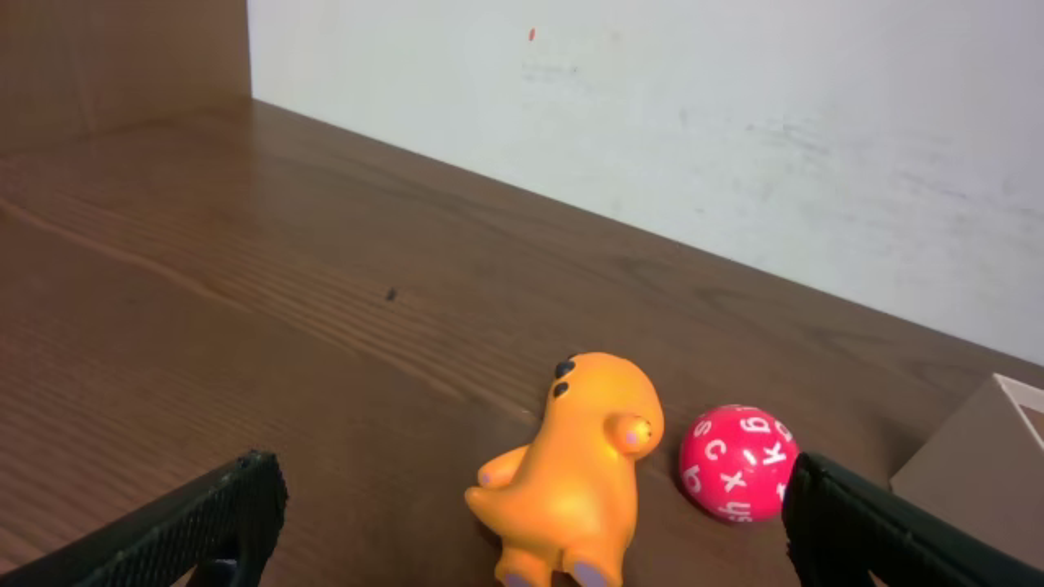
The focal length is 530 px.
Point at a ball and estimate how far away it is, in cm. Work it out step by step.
Pixel: (741, 450)
Edge pixels: (719, 516), (752, 408)
Span in pixels = √((752 - 719)² + (516 - 408)²) = 113 px
True span ≈ 6.2 cm
Depth = focal length · true span / span in pixels = 530 · 6.2 / 113 = 29.1 cm
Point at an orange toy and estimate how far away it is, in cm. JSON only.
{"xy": [557, 496], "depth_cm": 22.1}
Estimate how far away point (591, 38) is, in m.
0.531
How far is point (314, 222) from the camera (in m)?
0.472
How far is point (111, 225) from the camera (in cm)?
40.5
